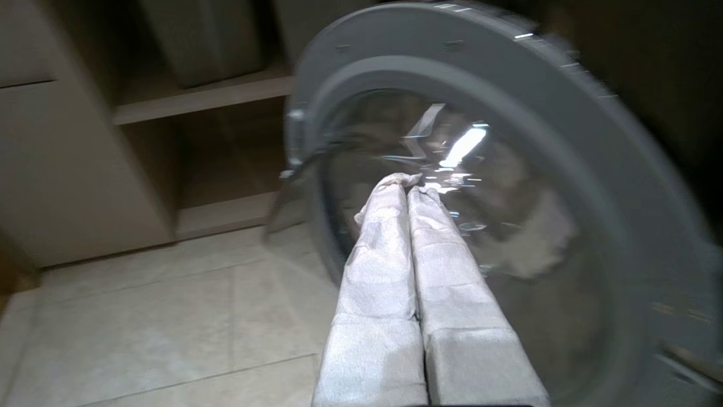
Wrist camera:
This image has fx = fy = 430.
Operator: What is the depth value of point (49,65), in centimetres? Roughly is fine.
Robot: 103
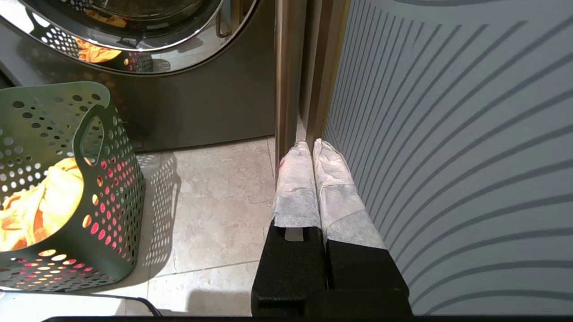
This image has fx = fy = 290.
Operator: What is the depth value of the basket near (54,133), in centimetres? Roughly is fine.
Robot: 71
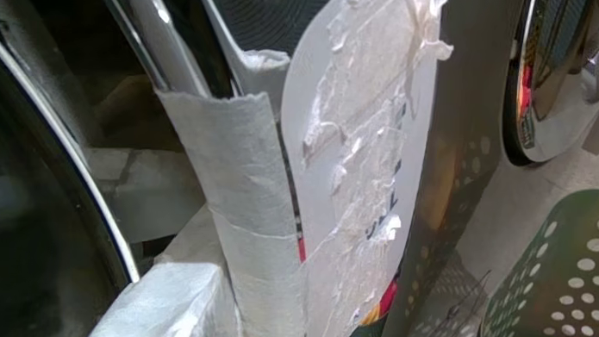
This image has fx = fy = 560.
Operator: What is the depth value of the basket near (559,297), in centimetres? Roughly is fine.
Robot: 53
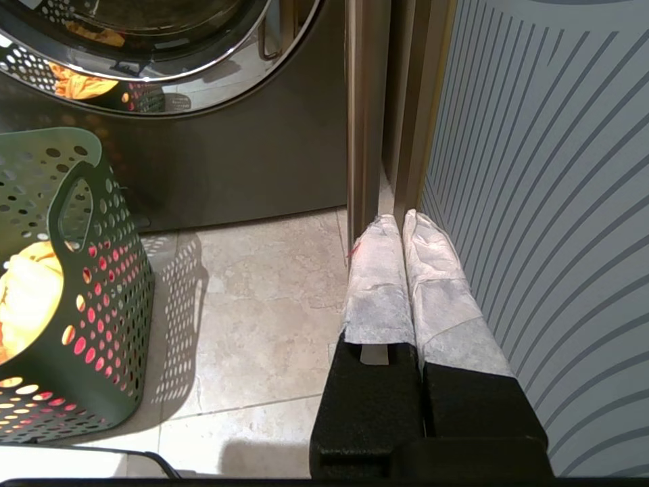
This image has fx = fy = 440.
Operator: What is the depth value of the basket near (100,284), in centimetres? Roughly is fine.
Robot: 60
